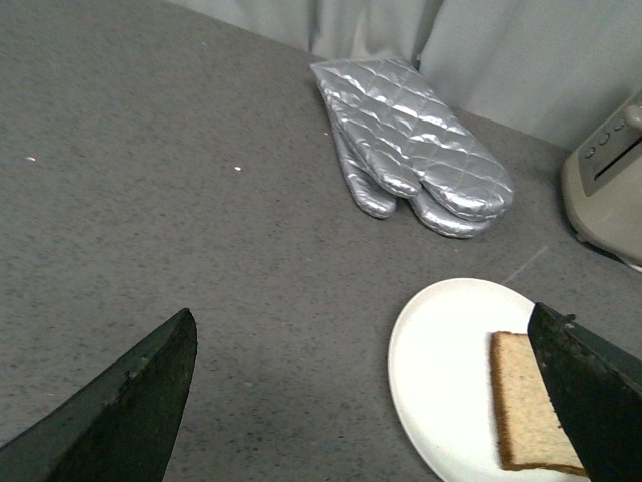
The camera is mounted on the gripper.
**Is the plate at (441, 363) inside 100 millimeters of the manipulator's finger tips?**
no

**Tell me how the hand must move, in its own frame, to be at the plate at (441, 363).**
93 millimeters right; 188 millimeters down; 165 millimeters forward

